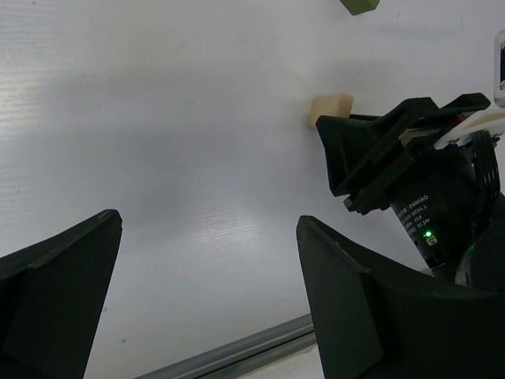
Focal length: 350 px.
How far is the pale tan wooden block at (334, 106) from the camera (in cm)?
35.8
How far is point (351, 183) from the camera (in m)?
0.271
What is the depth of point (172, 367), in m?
0.353
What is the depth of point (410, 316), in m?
0.061
